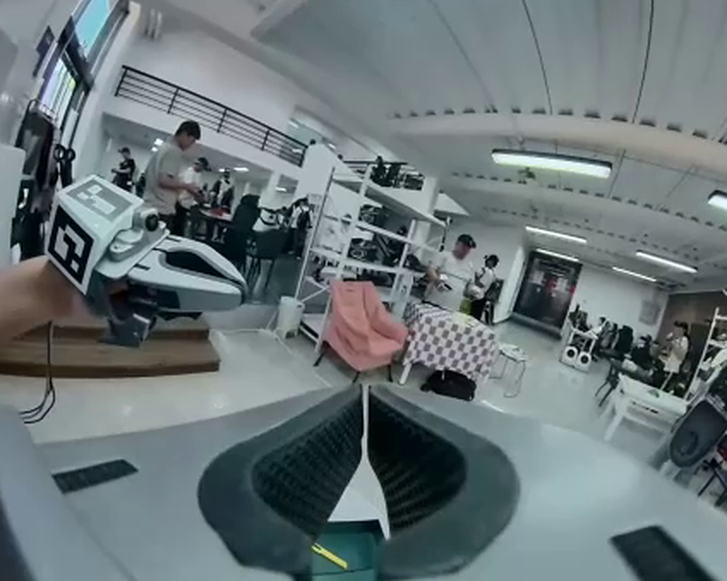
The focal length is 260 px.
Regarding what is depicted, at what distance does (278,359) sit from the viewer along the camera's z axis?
10.562 feet

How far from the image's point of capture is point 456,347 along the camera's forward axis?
3.425m

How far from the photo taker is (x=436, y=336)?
132.79 inches

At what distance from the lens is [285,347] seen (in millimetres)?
3549

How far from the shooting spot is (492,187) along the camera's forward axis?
5527mm

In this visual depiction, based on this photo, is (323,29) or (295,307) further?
(295,307)

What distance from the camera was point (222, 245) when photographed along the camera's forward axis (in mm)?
4079

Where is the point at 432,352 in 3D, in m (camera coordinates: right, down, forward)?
(0.926, 0.838, 3.417)

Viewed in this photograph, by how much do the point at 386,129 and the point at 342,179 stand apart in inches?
57.49

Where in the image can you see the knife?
(328, 556)

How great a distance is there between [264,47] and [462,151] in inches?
155.15

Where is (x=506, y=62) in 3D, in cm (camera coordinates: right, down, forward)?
(154.9, -238.3, 193.1)

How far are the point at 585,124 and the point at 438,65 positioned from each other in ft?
6.476

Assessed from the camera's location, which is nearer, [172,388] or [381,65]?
[172,388]

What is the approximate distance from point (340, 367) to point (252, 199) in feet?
10.398

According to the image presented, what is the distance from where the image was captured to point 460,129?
3314mm

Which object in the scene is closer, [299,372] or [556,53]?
[556,53]

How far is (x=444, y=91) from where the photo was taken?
2841 mm
